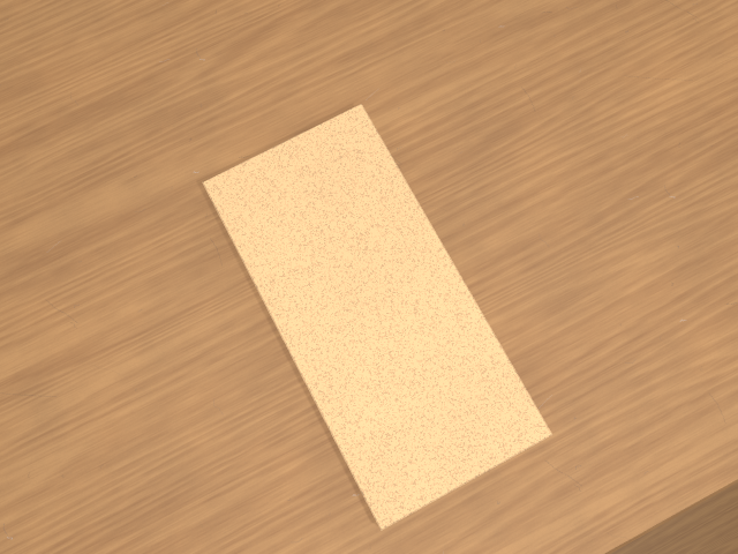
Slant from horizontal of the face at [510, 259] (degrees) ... 0
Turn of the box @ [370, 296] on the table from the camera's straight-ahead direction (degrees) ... 27
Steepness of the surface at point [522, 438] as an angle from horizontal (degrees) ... 0
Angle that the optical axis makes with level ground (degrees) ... 76
